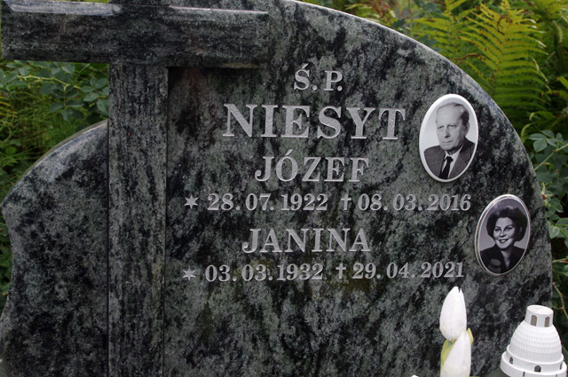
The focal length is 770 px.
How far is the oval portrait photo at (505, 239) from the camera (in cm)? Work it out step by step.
Endpoints: (502, 194), (502, 274)
Actual size ~ 11.5 cm
Size in pixels = 274 - 194 = 80 px
Depth = focal length * actual size / size in pixels = 770 * 11.5 / 80 = 110.7 cm
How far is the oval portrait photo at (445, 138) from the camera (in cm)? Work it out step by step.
Endpoints: (448, 94), (448, 181)
Actual size ~ 12.1 cm
Size in pixels = 181 - 94 = 87 px
Depth = focal length * actual size / size in pixels = 770 * 12.1 / 87 = 107.1 cm
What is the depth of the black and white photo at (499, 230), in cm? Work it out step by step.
Endpoints: (502, 195), (502, 274)
Actual size ~ 11.5 cm
Size in pixels = 274 - 195 = 79 px
Depth = focal length * actual size / size in pixels = 770 * 11.5 / 79 = 112.1 cm
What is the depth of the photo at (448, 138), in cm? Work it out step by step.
Endpoints: (448, 94), (448, 181)
Actual size ~ 12.0 cm
Size in pixels = 181 - 94 = 87 px
Depth = focal length * actual size / size in pixels = 770 * 12.0 / 87 = 106.2 cm
